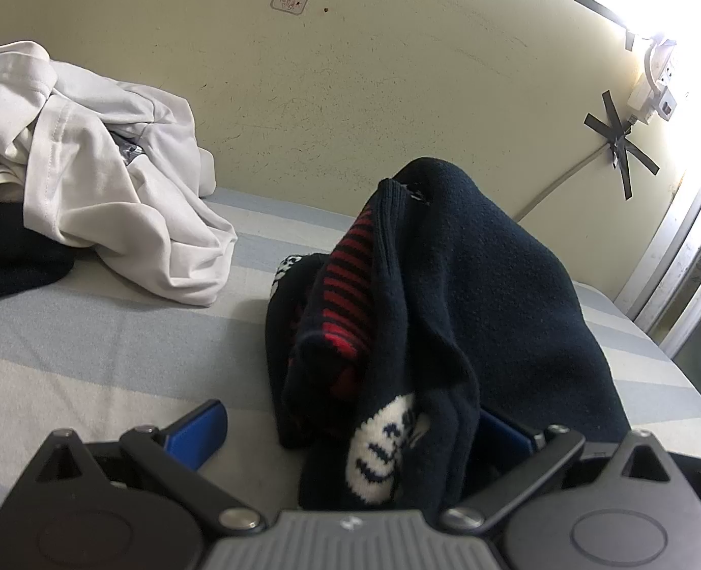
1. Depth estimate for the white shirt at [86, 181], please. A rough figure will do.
19 centimetres
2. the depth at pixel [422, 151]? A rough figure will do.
46 centimetres
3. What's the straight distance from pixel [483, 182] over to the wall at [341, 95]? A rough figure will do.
23 centimetres
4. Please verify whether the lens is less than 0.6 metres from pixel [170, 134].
yes
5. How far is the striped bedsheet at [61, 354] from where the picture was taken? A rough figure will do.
15 centimetres
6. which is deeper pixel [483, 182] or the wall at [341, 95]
pixel [483, 182]
